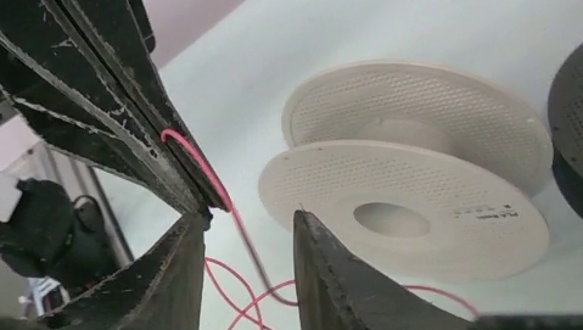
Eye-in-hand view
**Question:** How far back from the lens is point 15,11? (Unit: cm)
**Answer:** around 13.2 centimeters

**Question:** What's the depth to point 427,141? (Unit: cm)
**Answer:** around 37.5 centimeters

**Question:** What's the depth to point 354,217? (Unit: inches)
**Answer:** around 15.4 inches

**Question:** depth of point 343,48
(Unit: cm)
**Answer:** around 65.8 centimeters

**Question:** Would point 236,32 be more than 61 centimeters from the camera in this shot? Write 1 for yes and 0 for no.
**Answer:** 1

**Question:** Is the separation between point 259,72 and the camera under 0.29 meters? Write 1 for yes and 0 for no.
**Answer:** 0

